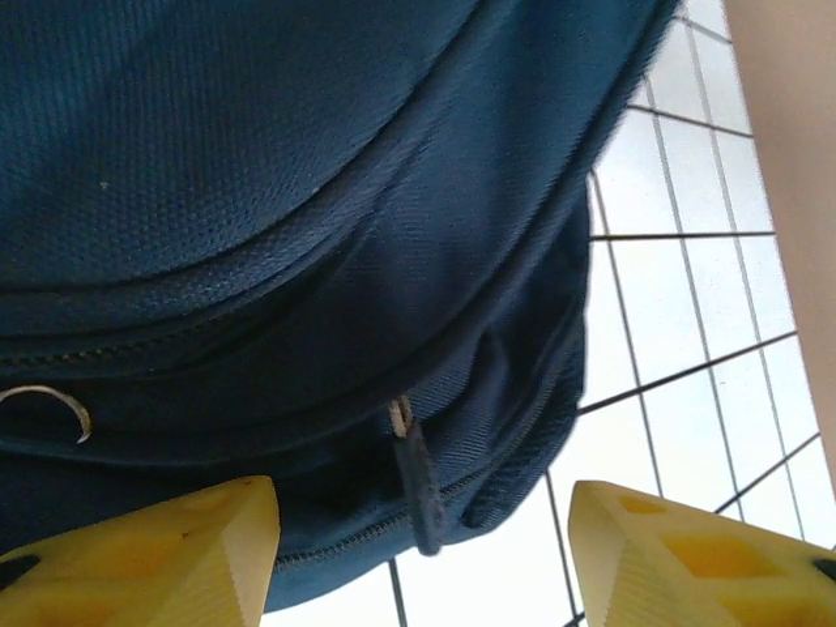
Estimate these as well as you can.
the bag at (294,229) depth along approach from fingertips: 0.5 cm
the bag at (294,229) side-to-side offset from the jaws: 1.9 cm to the left
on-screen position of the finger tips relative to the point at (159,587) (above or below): above
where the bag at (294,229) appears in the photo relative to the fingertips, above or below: above
